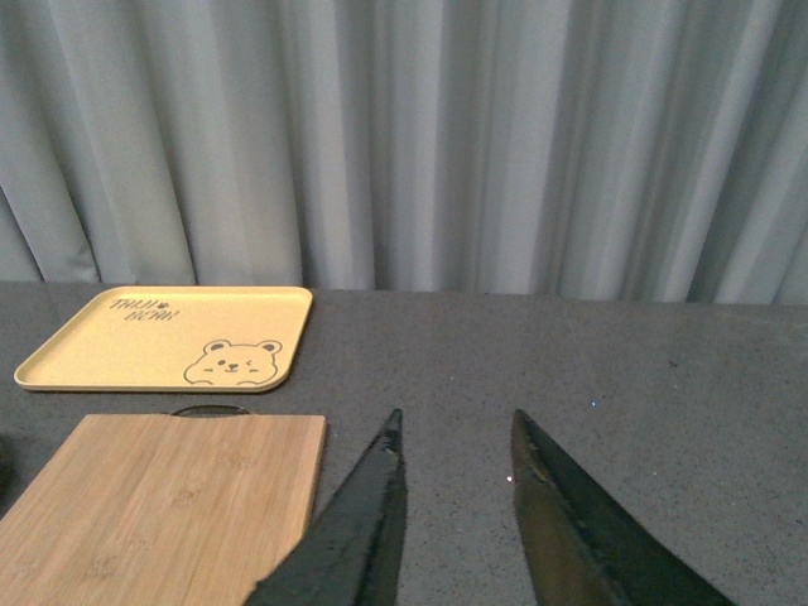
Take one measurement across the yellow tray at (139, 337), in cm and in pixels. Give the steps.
True size ≈ 31.5 cm
Edges: (49, 339), (298, 339)
Apparent size = 298 − 49 = 249 px
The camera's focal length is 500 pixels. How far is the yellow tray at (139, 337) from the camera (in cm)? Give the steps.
Distance = focal length × true size ÷ apparent size = 500 × 31.5 ÷ 249 = 63.3 cm
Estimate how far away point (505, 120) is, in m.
0.658
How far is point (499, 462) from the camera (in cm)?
46.1
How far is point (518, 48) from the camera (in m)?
0.610
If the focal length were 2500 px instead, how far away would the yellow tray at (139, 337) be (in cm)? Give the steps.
Distance = focal length × true size ÷ apparent size = 2500 × 31.5 ÷ 249 = 316.3 cm
